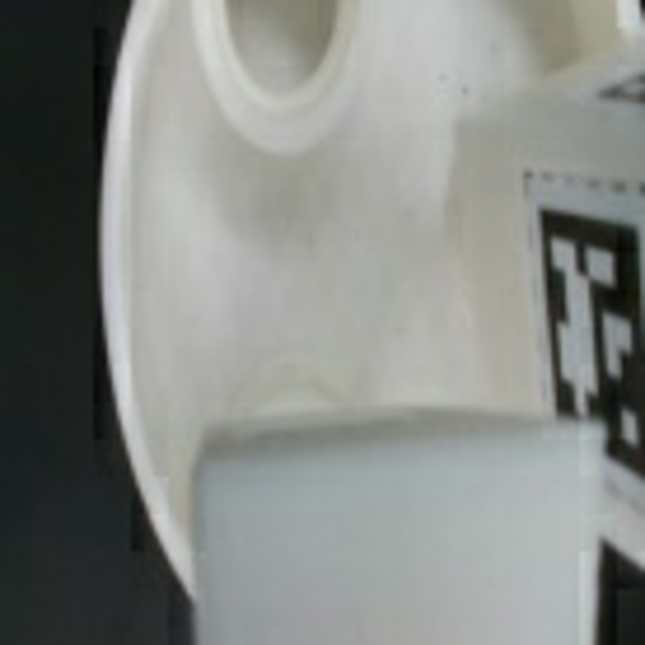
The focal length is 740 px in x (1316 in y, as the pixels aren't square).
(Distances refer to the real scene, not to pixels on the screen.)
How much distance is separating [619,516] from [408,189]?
6.4cm

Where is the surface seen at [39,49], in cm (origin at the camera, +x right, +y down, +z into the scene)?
(-5.9, -3.2, 15.3)

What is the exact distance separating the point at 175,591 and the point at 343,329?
54 mm

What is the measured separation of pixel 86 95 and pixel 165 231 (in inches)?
0.92

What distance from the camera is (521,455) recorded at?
2.51 inches

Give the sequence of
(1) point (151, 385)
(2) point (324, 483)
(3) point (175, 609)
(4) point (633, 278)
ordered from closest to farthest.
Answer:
(2) point (324, 483)
(4) point (633, 278)
(1) point (151, 385)
(3) point (175, 609)

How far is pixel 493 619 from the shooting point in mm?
65

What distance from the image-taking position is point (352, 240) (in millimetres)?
158

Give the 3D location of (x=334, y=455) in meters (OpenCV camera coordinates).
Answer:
(0.001, 0.006, 0.061)

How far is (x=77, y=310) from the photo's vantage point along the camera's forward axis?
160 millimetres

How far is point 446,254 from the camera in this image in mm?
160

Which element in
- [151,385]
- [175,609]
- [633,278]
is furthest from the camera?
[175,609]

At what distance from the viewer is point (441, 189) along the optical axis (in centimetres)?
15.9

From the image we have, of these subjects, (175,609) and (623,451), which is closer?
(623,451)

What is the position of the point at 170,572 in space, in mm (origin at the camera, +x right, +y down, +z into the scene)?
(-36, 33, 170)

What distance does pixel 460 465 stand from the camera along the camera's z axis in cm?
6.4

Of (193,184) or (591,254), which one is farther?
(193,184)

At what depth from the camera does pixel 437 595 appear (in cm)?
6.4

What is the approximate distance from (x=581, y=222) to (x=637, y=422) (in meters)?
0.018

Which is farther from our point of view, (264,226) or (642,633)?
(642,633)

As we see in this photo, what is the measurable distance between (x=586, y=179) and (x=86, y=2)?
0.101 metres

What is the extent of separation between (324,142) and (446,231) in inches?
1.11

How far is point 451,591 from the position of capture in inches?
2.54
